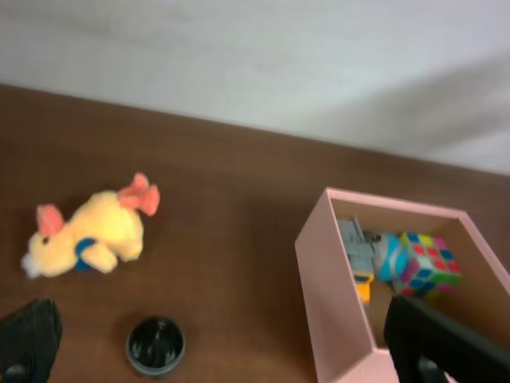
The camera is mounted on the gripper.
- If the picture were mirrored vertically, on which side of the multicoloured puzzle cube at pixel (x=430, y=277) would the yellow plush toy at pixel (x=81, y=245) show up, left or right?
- Left
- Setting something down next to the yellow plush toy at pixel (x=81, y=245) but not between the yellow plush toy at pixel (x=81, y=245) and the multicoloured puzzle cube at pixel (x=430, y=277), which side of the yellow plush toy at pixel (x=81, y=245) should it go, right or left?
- Left
